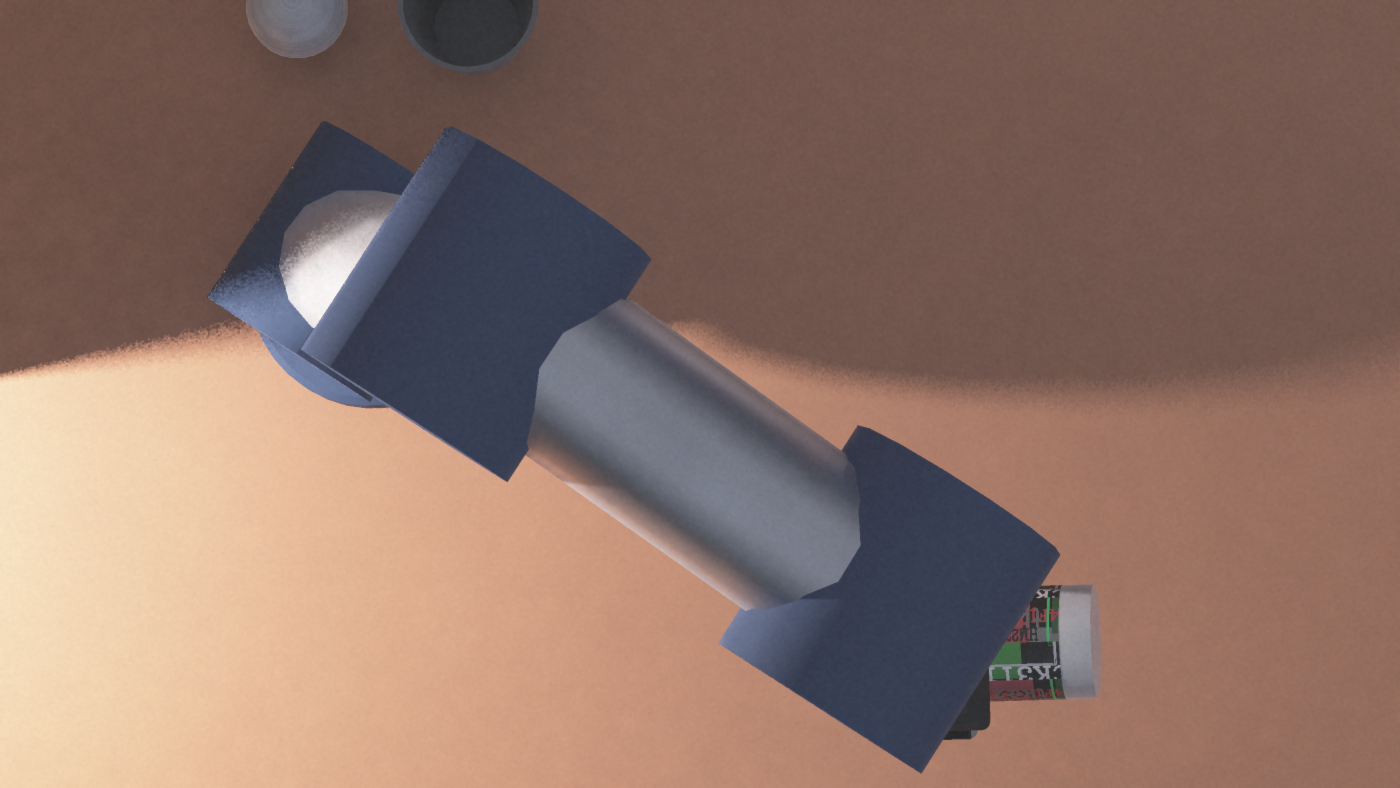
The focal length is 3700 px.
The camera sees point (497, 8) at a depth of 2.1 m.
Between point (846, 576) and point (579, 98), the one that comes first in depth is point (846, 576).
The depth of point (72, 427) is 2.1 m.
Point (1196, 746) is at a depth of 2.1 m.
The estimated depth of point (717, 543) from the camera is 1.5 m.
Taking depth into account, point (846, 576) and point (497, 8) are 0.7 m apart.
